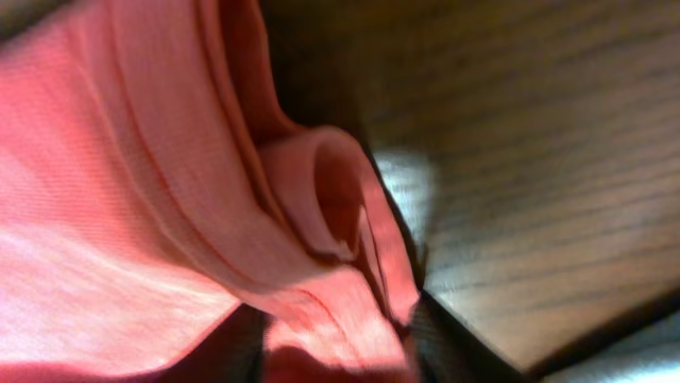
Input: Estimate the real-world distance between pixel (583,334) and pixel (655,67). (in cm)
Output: I get 8.1 centimetres.
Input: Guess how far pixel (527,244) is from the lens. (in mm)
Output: The camera is 82 millimetres from pixel (527,244).
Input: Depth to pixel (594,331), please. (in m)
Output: Roughly 0.101 metres.
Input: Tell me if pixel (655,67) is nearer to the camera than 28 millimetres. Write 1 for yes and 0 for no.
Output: 0
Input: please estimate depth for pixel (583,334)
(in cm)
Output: 10.2 centimetres or so.
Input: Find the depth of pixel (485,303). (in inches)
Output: 3.8 inches.
